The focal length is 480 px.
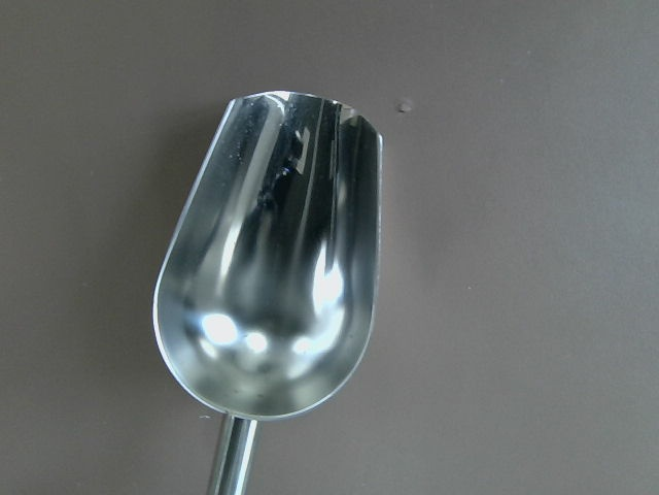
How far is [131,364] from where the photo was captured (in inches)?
10.25

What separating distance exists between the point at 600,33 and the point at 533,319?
13.7 centimetres

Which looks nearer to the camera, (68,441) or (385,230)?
(385,230)

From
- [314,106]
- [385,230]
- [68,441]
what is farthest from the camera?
[68,441]

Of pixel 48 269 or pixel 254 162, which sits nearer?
pixel 254 162

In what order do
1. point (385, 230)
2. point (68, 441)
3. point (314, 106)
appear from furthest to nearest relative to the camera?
point (68, 441), point (385, 230), point (314, 106)

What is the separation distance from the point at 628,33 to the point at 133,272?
264 millimetres

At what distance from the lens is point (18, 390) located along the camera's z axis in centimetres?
26.8

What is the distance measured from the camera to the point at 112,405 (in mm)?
266

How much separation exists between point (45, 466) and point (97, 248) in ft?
0.455

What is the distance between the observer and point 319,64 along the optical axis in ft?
0.733

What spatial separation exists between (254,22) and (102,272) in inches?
5.84

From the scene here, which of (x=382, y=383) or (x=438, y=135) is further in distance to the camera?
(x=382, y=383)

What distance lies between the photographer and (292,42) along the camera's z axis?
22.2 centimetres

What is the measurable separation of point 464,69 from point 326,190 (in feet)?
0.278

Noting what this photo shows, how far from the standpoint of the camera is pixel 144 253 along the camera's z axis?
24.7 cm

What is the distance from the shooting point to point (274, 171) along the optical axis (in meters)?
0.215

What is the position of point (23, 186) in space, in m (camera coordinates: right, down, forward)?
(-0.158, -0.031, 0.244)

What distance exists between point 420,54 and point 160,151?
0.134 m

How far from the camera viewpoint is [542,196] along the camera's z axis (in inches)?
9.02

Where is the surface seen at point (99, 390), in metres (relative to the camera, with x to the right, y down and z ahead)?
(-0.129, 0.080, 0.265)

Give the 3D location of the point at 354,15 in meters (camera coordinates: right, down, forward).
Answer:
(0.011, -0.105, 0.218)

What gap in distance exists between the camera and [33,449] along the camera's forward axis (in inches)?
10.84
